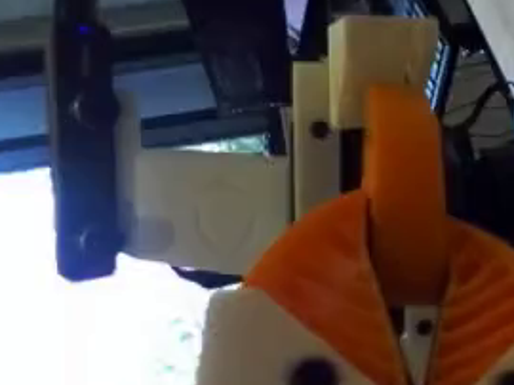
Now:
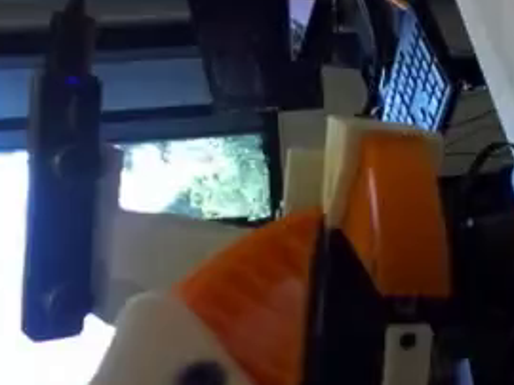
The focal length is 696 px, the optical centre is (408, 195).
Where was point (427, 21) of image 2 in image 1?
out of view
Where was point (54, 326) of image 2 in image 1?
[88, 266]
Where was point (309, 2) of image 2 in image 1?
out of view
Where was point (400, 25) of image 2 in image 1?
out of view
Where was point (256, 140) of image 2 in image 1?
[261, 140]
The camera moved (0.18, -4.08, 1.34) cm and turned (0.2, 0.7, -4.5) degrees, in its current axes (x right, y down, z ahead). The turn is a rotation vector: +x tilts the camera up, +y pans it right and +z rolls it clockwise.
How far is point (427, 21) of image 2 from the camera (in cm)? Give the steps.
Match in image 1: out of view, so can't triangulate
Depth ≈ 82.4 cm
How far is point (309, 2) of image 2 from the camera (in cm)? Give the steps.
Match in image 1: out of view, so can't triangulate
Depth ≈ 182.2 cm
